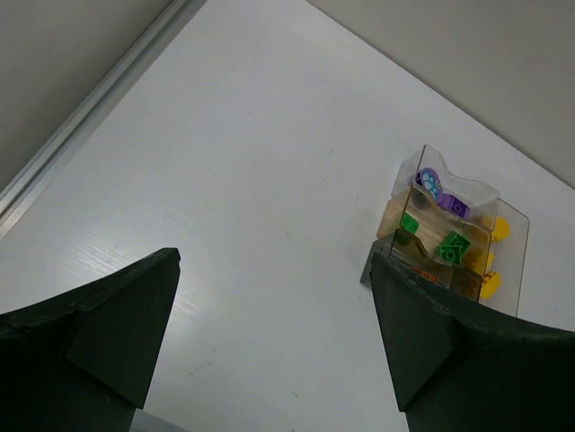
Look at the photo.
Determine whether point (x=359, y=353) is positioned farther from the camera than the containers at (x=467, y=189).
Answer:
no
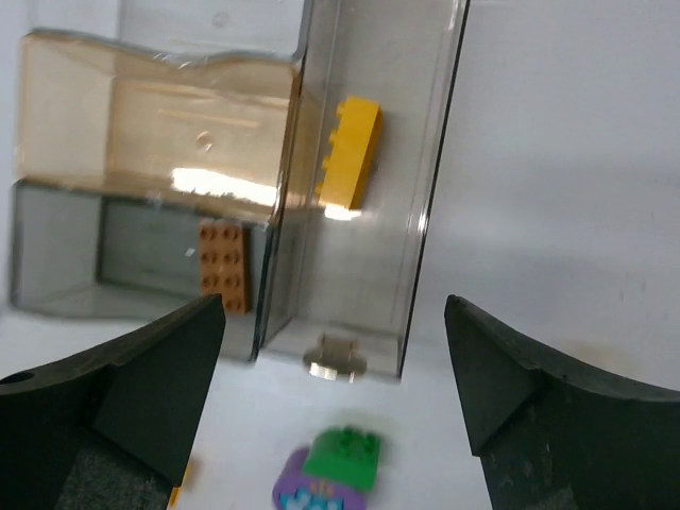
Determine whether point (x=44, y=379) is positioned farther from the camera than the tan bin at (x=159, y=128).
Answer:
no
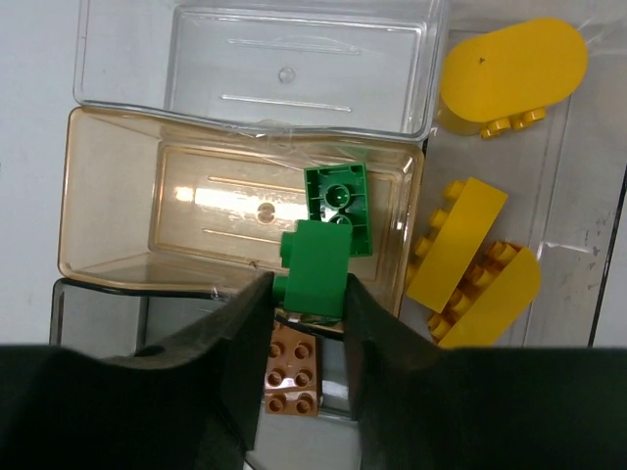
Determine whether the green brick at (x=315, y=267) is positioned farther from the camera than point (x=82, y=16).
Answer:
no
